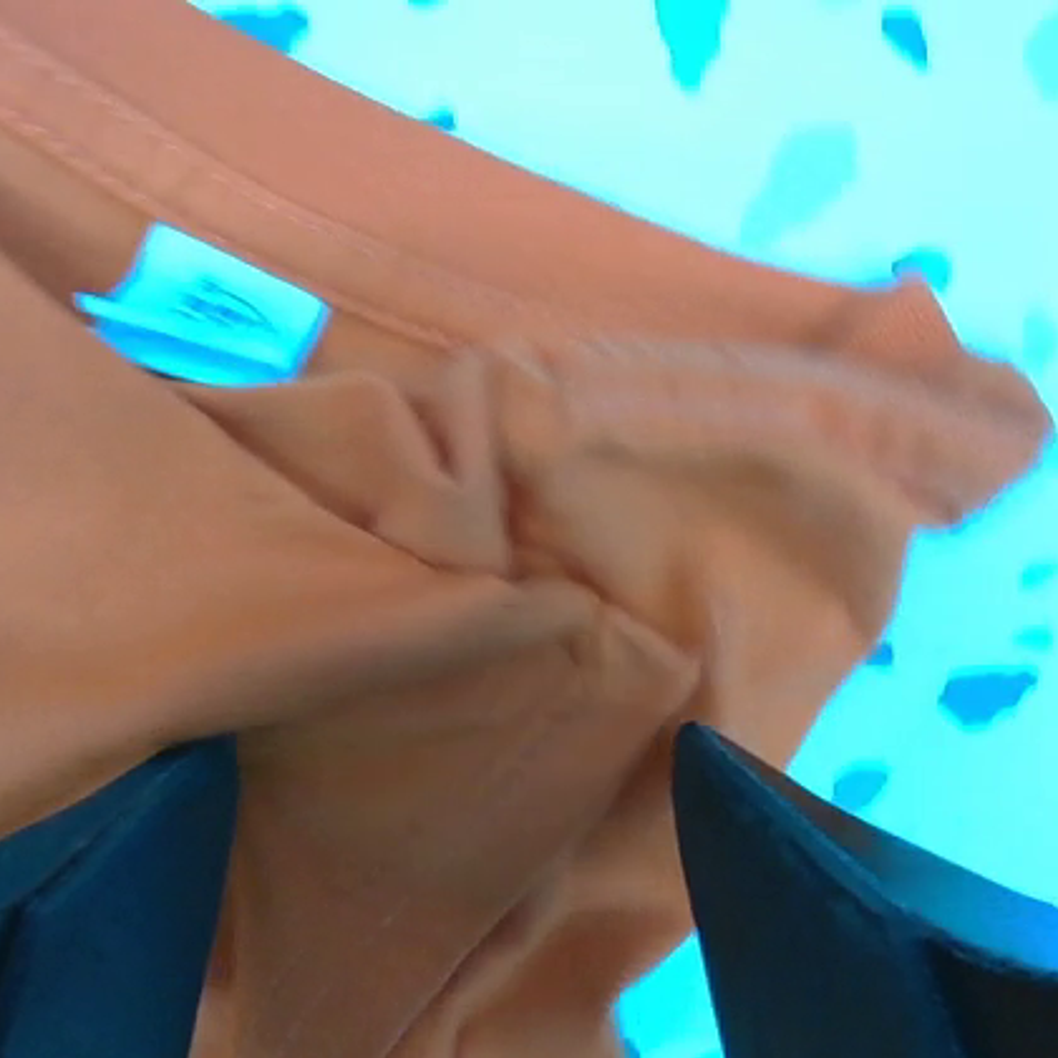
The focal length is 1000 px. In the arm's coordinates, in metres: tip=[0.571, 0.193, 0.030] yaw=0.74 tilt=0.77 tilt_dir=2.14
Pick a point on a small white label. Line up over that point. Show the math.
Small white label: pixel (200, 316)
Spot straight below the gripper: (449, 739)
Gap right in the image ≈ -0.035 m
Gap up in the image ≈ 0.061 m
Image right, in the arm's axes = (cos(yaw), sin(yaw)) = (cos(0.74), sin(0.74)) = (0.738, 0.674)
Image up, in the arm's axes = (-sin(yaw), cos(yaw)) = (-0.674, 0.738)
Move = gap right × image right + gap up × image up = -0.035 × (0.738, 0.674) + 0.061 × (-0.674, 0.738) = (-0.067, 0.021) m
Target = tip + move = (0.571, 0.193) + (-0.067, 0.021) = (0.504, 0.214) m
Length of the move = √((-0.067)² + 0.021²) = 0.070 m
Lined up before the move (within 0.02 m)? 0.070 ≥ 0.02, so no
